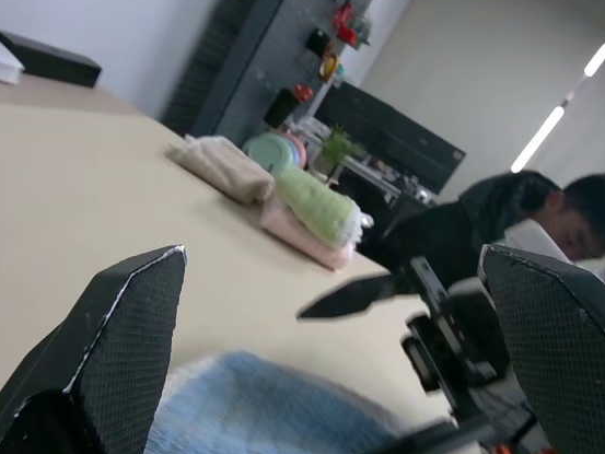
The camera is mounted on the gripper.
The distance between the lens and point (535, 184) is 1.046 m.
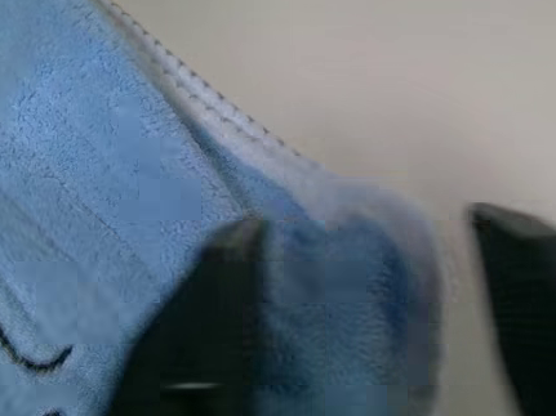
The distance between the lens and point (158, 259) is 0.113 m.
